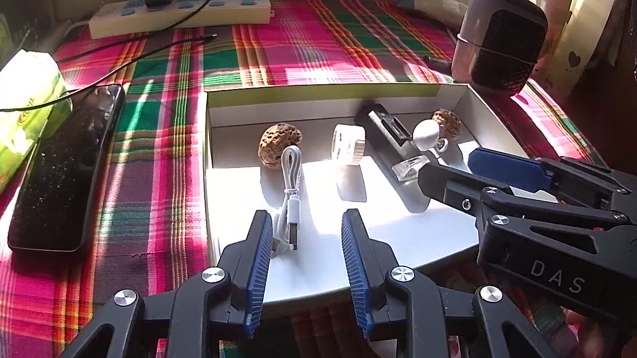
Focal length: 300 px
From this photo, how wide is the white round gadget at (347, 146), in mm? I'd say 21 millimetres.
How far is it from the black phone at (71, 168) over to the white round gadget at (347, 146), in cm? Estimated: 19.7 centimetres.
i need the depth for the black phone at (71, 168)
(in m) It's 0.163 metres away.
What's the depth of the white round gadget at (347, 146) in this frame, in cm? It's roughly 19.4 centimetres from the lens.
